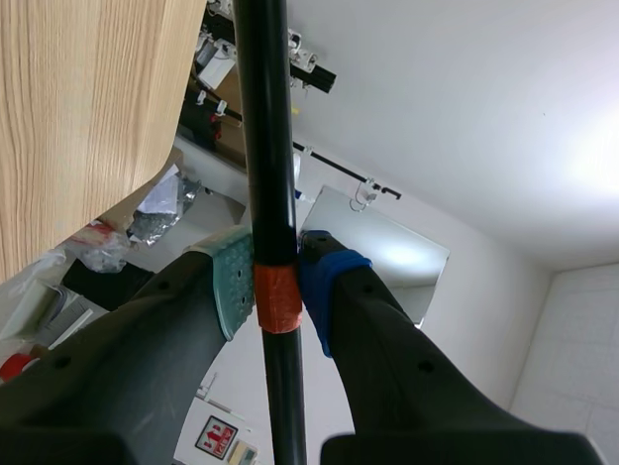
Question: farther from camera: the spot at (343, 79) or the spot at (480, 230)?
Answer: the spot at (480, 230)

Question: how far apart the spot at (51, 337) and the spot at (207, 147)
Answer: 4.1 feet

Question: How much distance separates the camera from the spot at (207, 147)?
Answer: 7.2 feet

